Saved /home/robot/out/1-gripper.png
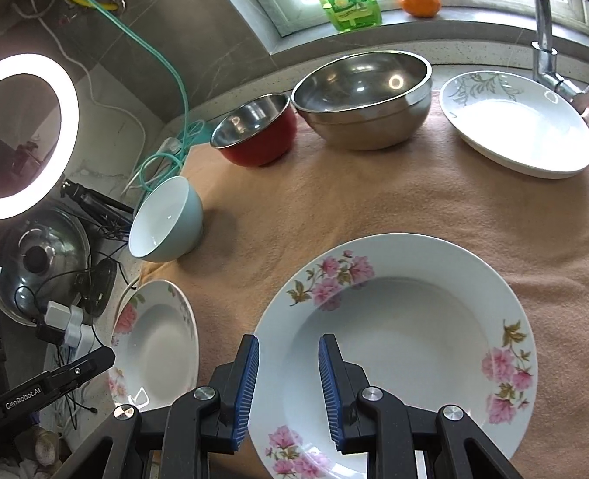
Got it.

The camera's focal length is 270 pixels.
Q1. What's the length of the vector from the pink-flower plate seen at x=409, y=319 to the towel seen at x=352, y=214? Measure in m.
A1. Somewhere around 0.105 meters.

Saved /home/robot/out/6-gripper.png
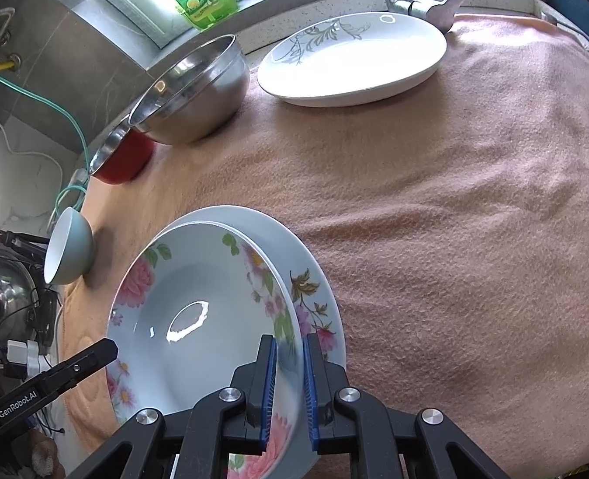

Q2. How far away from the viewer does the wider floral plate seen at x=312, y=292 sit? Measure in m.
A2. Approximately 0.132 meters.

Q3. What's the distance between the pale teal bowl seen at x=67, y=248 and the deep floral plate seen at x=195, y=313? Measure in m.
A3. Approximately 0.221 meters.

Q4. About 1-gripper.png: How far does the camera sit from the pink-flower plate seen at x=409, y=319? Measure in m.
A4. About 0.167 meters.

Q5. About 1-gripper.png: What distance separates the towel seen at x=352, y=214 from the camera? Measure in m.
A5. It's about 0.234 meters away.

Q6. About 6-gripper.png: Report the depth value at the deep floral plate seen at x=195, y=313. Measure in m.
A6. It's roughly 0.174 meters from the lens.

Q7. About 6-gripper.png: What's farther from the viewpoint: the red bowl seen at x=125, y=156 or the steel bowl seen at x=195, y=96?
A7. The red bowl is the more distant one.

